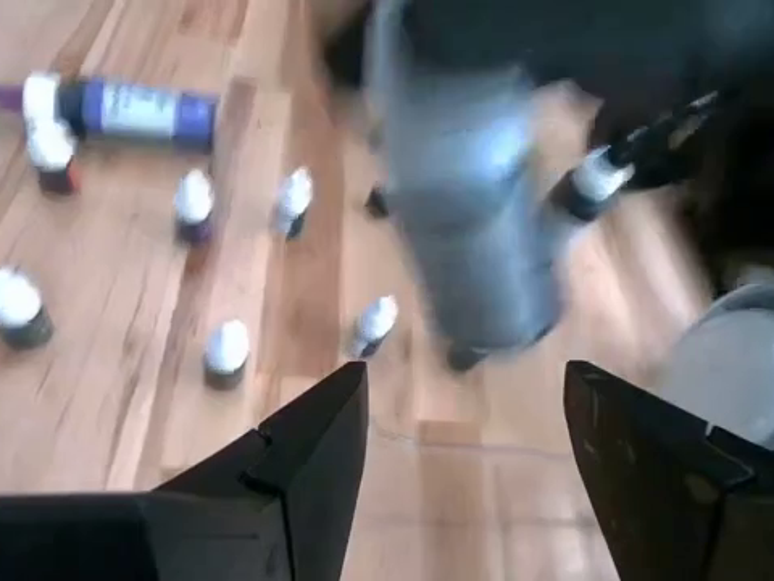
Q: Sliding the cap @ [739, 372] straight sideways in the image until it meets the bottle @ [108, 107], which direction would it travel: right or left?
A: Left
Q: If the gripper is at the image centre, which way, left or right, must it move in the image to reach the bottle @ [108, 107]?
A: Left
